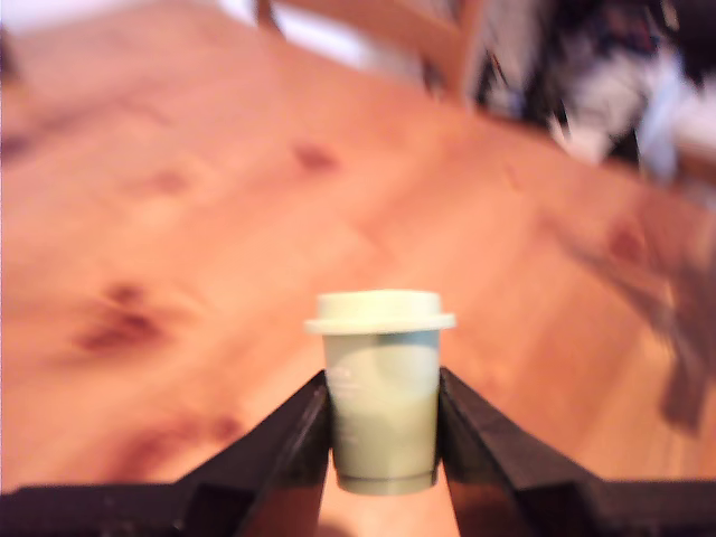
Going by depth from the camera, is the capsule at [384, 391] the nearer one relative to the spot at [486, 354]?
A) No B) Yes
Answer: B)
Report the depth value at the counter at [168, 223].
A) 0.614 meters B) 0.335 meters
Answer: B)
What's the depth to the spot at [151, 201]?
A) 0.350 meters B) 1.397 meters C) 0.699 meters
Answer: A)
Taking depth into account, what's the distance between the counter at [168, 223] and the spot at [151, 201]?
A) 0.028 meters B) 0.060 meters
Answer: A)
